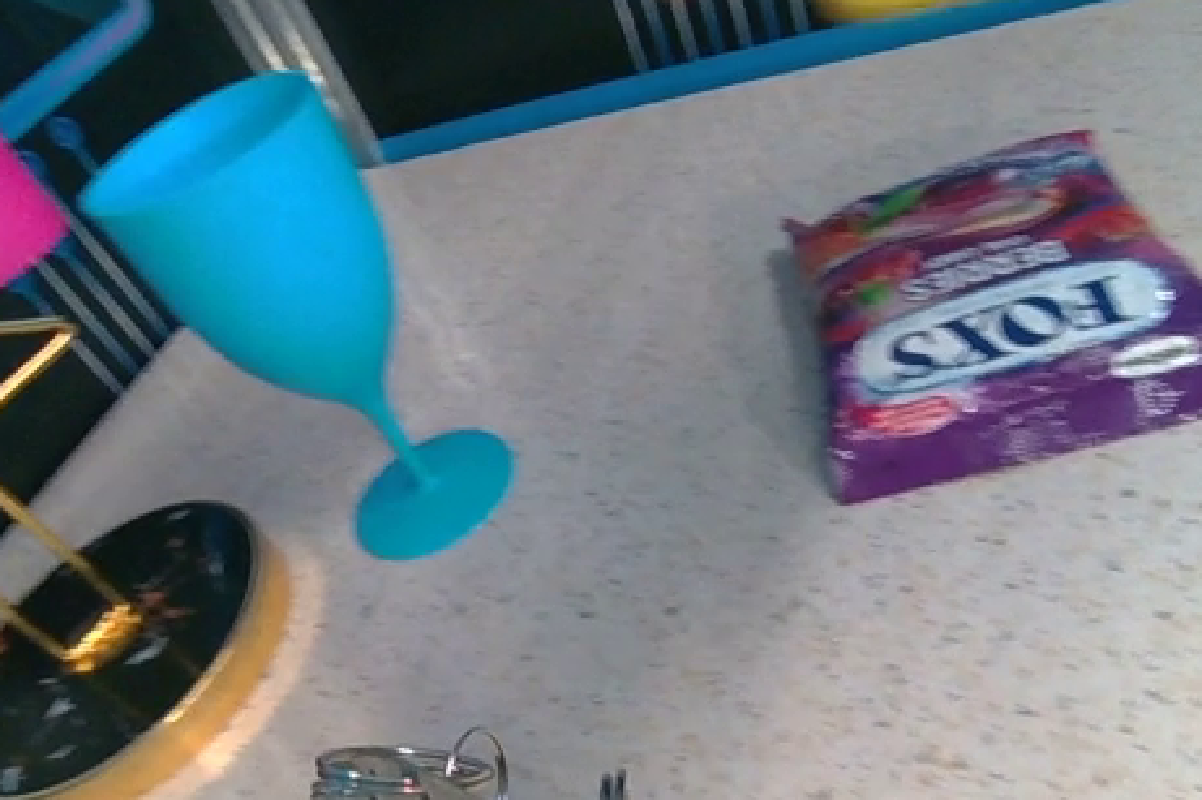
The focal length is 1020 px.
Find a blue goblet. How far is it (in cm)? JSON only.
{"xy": [235, 204], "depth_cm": 29.9}
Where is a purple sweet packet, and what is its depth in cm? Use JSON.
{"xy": [1012, 321], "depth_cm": 33.4}
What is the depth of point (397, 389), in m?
0.503
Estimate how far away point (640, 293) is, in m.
0.478
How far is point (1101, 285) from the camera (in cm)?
33.0
